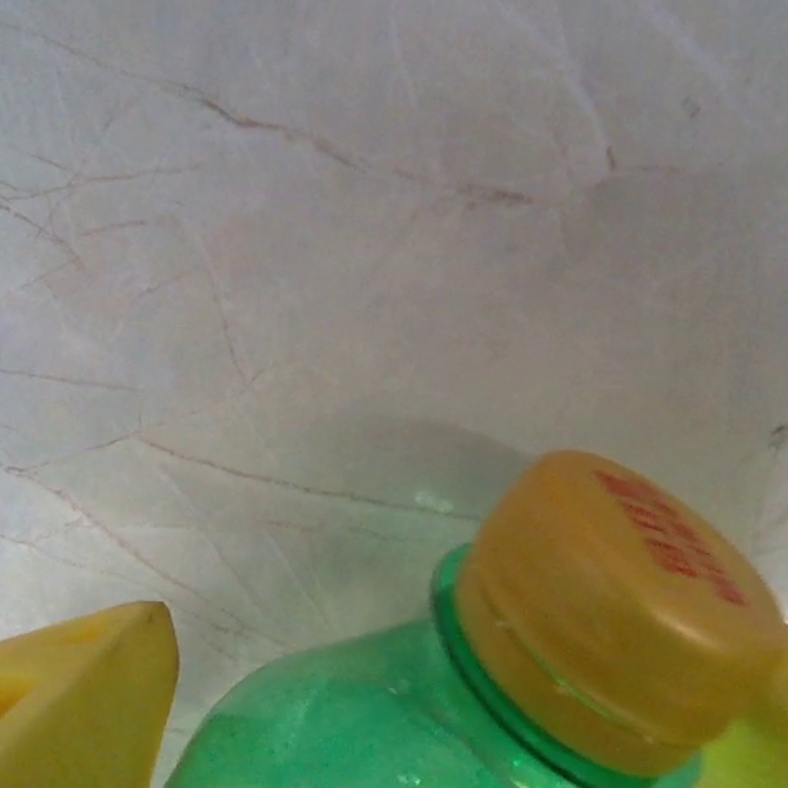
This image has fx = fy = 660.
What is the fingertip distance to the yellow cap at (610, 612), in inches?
1.5 inches
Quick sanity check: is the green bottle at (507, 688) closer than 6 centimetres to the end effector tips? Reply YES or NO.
YES
